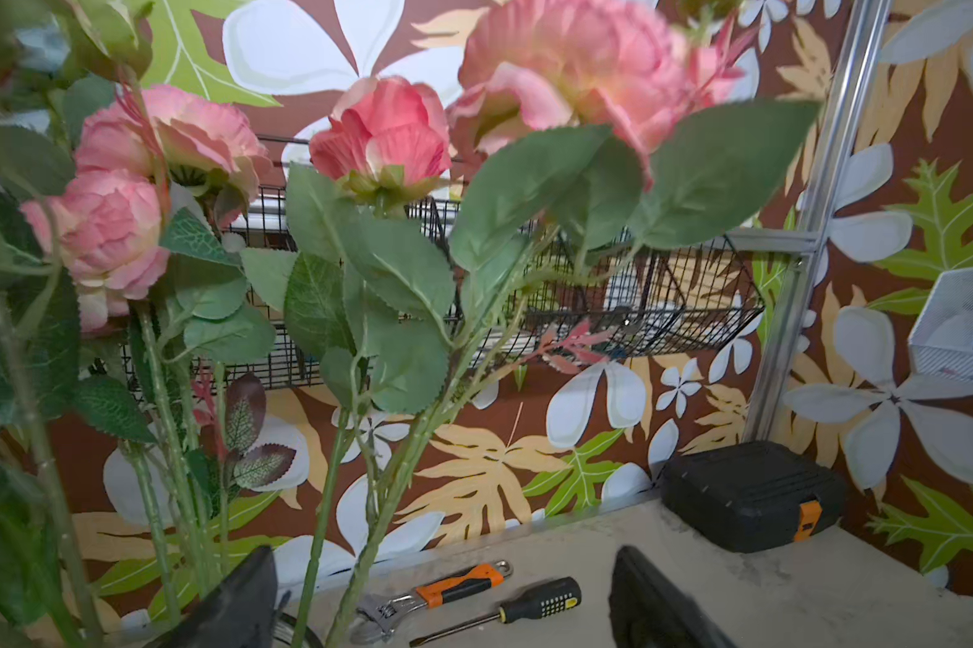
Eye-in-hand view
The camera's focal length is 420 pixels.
how far left right up down to get on the stem at (x=0, y=315)
[A] 12.2 centimetres to the left; 4.1 centimetres up
[B] 12.2 centimetres to the right; 4.1 centimetres up
[C] 12.2 centimetres to the right; 4.1 centimetres down
[D] 12.2 centimetres to the left; 4.1 centimetres down
A
